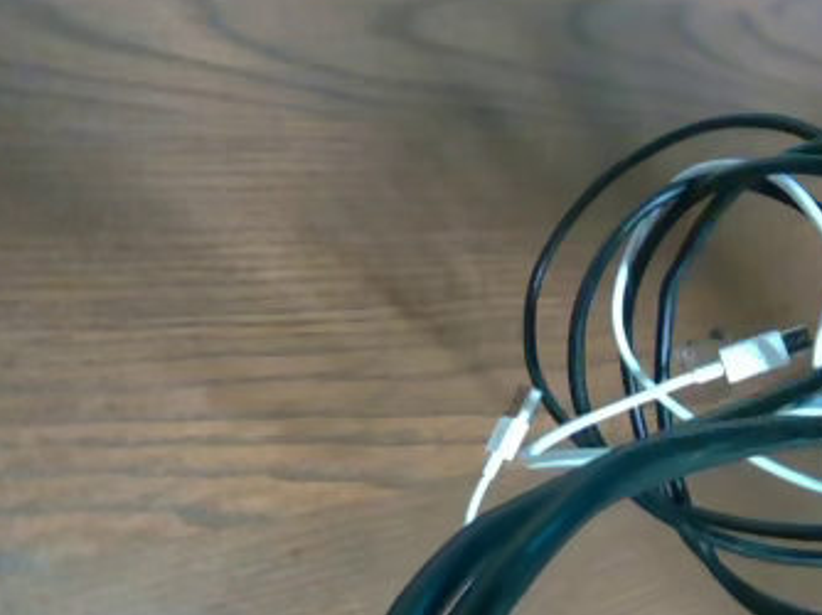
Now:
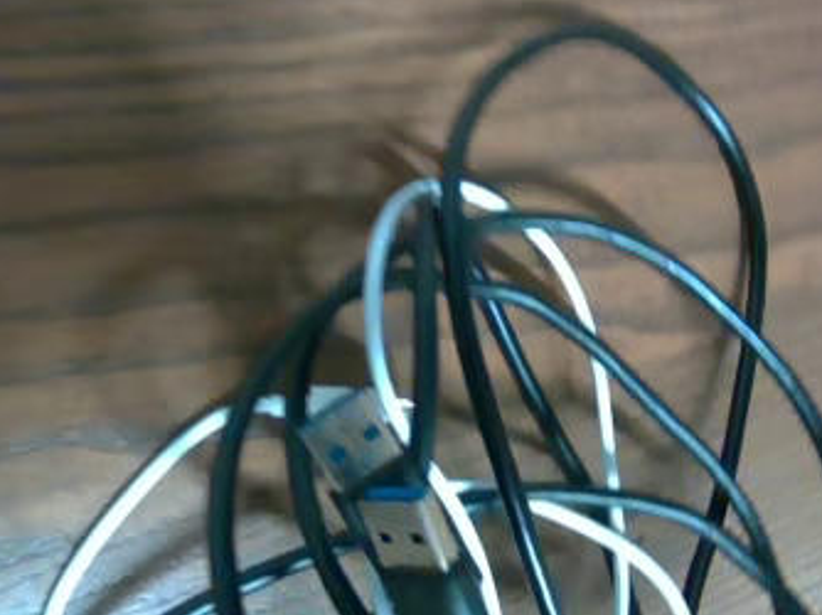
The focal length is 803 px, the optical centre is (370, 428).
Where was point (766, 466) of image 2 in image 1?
[596, 528]
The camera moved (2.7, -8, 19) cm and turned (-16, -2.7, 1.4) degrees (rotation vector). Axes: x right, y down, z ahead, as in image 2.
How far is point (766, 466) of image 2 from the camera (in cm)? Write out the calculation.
Same point in image 1: (596, 528)
Lens distortion: small
With the camera's turn undone = (596, 528) rotated by (16, 2.7, -1.4) degrees = (639, 296)
Disparity in y = 296 - 466 = -170 px
Pixels from centre = 296 - 428 = -132 px
Depth = (focal length × move down - pixels from centre × move ahead) / disparity = (803 × (-8) - (-132) × 19) / (-170) = (-6424 - (-2508)) / (-170) = -3916 / (-170) = 23.0 cm
